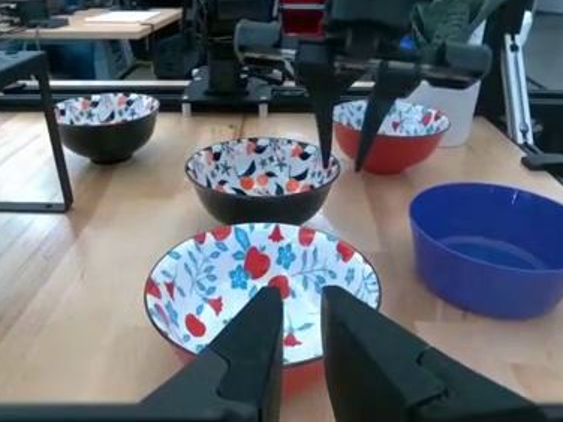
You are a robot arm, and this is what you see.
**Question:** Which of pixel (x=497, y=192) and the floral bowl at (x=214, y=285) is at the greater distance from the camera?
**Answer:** pixel (x=497, y=192)

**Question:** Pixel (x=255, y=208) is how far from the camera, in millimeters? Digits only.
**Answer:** 350

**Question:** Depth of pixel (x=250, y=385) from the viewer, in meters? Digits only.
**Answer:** 0.062

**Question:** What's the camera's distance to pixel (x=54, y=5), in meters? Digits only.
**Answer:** 2.058

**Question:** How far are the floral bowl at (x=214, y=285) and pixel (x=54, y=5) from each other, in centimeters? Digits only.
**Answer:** 220.1

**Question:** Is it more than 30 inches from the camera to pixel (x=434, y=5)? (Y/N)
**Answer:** N

